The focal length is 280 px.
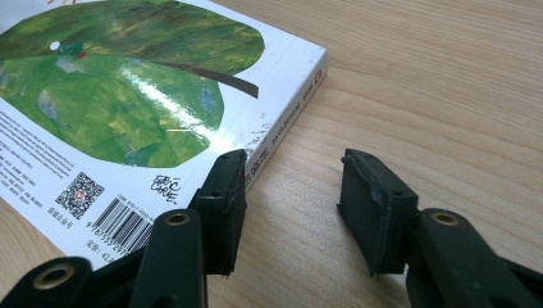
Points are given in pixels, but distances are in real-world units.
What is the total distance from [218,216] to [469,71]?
130 mm

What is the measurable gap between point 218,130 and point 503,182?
108 millimetres

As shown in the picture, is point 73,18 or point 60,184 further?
point 73,18

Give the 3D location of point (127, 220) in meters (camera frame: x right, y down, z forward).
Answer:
(-0.048, 0.022, 0.093)

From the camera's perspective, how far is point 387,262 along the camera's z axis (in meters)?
0.070

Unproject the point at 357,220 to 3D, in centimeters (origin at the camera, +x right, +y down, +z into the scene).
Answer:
(2.6, 1.9, 8.1)

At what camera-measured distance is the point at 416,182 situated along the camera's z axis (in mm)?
109

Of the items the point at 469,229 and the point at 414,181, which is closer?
the point at 469,229

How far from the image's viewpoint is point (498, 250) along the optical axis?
94mm

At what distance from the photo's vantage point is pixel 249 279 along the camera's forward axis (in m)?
0.105

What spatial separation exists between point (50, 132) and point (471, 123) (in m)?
0.174

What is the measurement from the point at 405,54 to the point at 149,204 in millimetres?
134

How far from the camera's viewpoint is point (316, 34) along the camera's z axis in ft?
0.509

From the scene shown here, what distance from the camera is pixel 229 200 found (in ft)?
0.233

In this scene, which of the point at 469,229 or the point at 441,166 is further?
the point at 441,166

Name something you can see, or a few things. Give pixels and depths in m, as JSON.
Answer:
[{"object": "book", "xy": [127, 96], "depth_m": 0.116}]

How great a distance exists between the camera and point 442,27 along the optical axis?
0.140 metres

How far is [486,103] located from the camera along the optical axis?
0.118 metres
